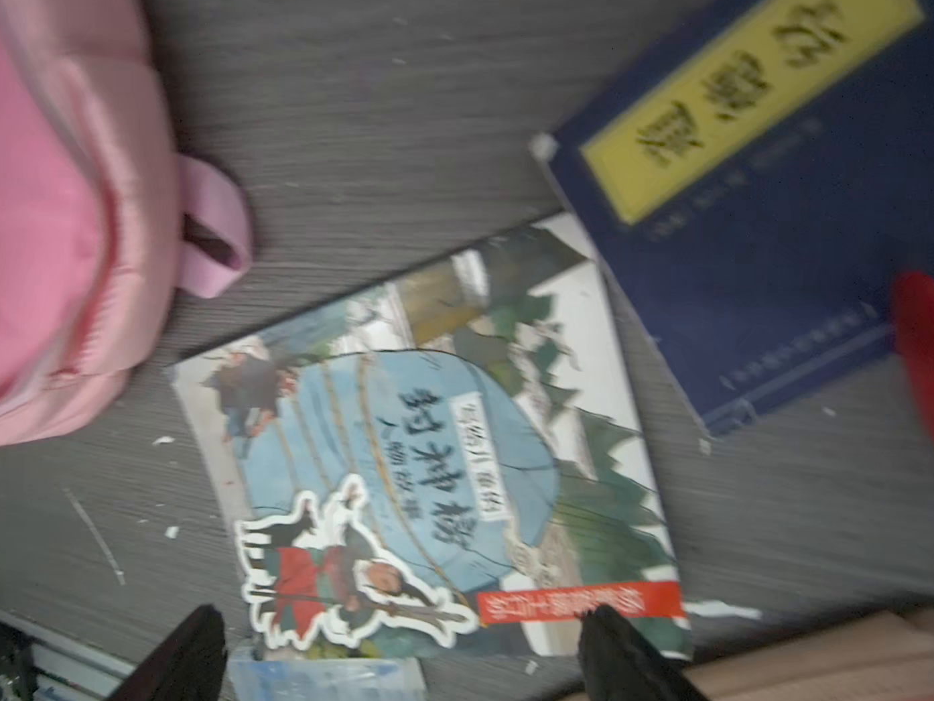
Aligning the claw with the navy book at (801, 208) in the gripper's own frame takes 0.13 m right and 0.06 m up.
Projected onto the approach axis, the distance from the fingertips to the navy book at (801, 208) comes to 0.10 m.
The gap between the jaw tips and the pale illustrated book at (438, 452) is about 0.13 m.
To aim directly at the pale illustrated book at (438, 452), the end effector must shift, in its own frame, down.
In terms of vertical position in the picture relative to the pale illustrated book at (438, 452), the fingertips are further down.
